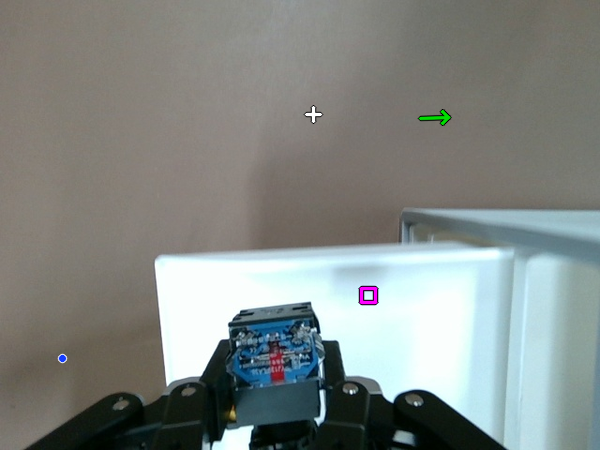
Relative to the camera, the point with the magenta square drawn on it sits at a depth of 29.9 centimetres.
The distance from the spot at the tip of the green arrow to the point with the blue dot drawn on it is 53.1 centimetres.
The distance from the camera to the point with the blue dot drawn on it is 42.9 centimetres.
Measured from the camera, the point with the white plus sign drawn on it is 40.1 centimetres away.
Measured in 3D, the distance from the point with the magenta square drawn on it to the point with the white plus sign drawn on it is 21.2 centimetres.
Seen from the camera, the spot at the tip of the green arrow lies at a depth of 40.3 centimetres.
